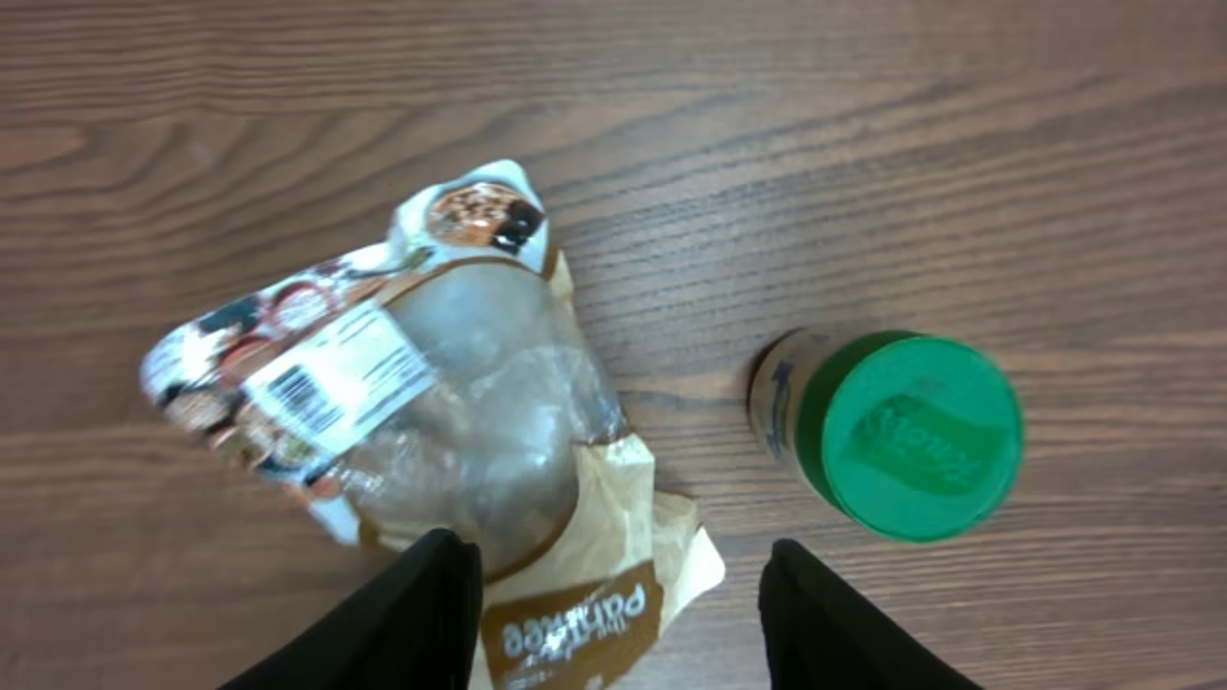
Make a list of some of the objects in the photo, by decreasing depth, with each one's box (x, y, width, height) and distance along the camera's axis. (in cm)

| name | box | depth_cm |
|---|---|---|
| clear plastic food package | [140, 161, 583, 527] | 22.5 |
| green-lidded jar | [750, 330, 274, 212] | 19.2 |

